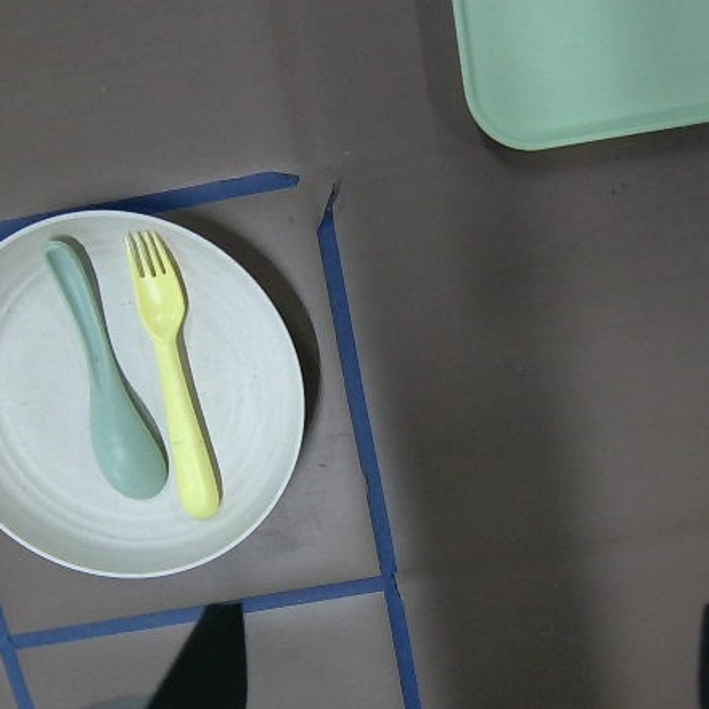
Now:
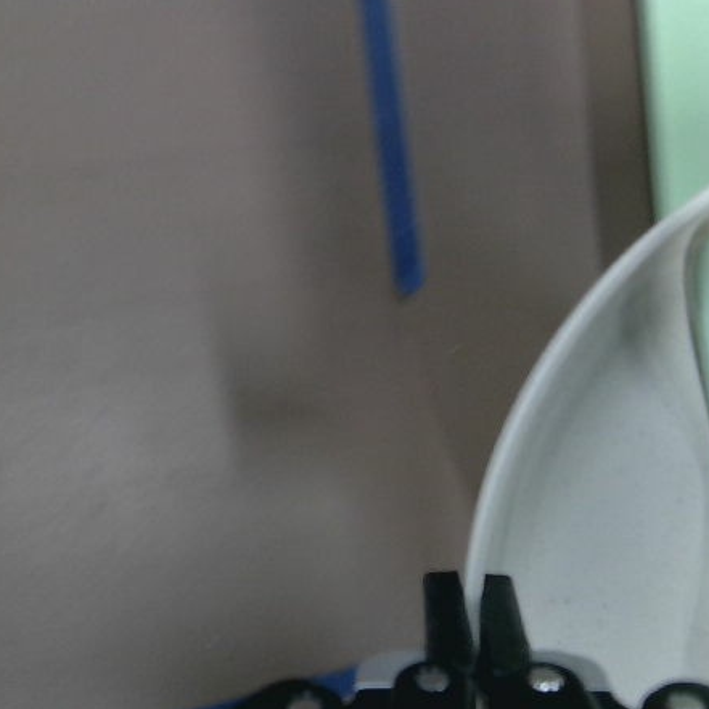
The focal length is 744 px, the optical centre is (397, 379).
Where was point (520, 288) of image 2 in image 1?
out of view
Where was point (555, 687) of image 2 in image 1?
on the gripper
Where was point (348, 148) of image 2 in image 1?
out of view
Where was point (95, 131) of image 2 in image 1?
out of view
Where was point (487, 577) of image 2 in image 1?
on the gripper
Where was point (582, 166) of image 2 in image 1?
out of view
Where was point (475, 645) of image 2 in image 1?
on the gripper
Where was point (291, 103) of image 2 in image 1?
out of view
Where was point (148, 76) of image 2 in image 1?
out of view
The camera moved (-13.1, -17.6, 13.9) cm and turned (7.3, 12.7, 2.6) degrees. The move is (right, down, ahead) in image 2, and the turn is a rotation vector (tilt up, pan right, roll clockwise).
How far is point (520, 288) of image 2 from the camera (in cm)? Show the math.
Same point in image 1: out of view, so can't triangulate
Depth ≈ 26.7 cm
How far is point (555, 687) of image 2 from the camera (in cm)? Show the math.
Same point in image 1: it moves with the camera, so can't triangulate
Depth ≈ 11.3 cm
